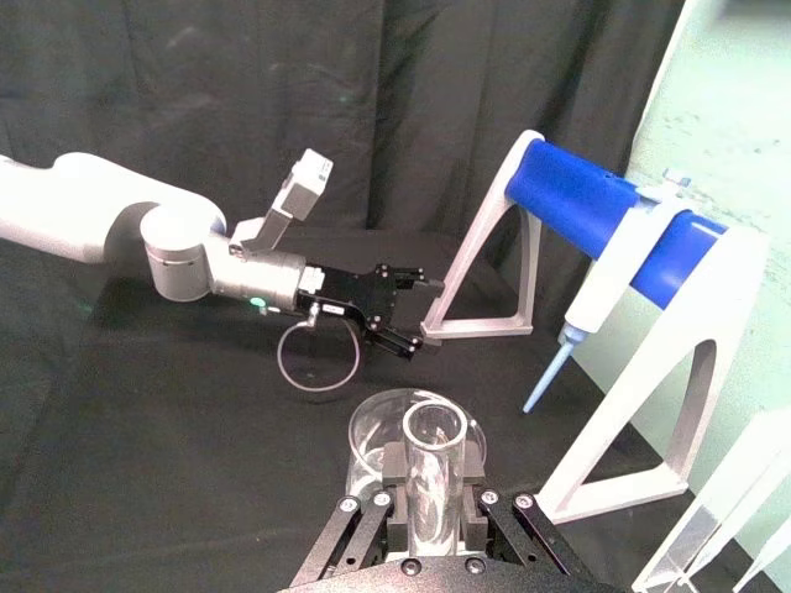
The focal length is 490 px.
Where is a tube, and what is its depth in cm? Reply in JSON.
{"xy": [435, 425], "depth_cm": 16.9}
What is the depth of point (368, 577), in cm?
12.3
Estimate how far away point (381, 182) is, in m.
0.931
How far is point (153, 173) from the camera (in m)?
0.833
